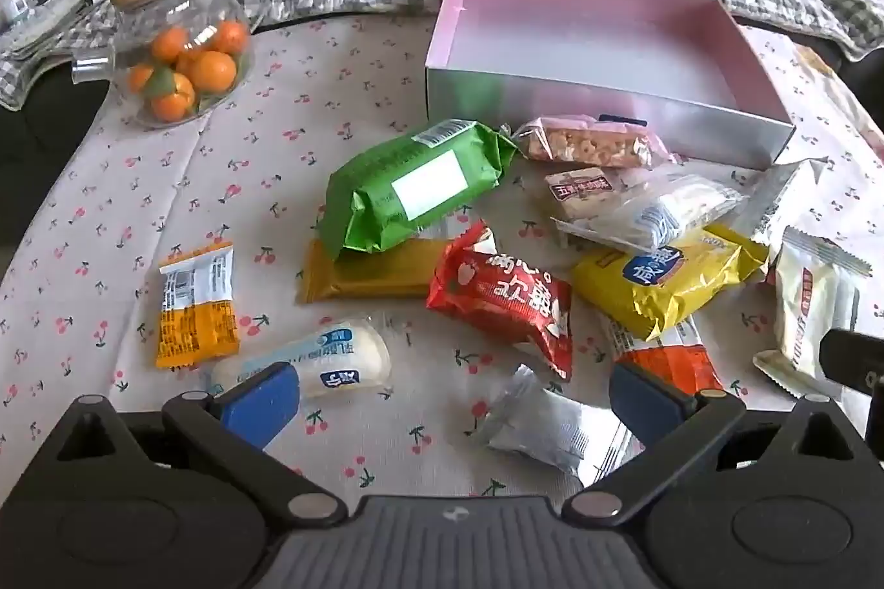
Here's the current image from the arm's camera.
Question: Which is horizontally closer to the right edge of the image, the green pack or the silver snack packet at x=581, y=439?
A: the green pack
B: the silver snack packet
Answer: B

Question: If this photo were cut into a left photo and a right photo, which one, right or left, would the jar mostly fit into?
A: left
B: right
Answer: A

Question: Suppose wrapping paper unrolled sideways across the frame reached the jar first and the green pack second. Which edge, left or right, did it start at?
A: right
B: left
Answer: B

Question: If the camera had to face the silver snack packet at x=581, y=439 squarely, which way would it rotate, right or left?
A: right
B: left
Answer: A

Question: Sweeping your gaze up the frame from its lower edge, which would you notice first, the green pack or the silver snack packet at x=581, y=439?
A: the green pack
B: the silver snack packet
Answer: B

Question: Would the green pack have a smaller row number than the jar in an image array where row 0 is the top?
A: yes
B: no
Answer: B

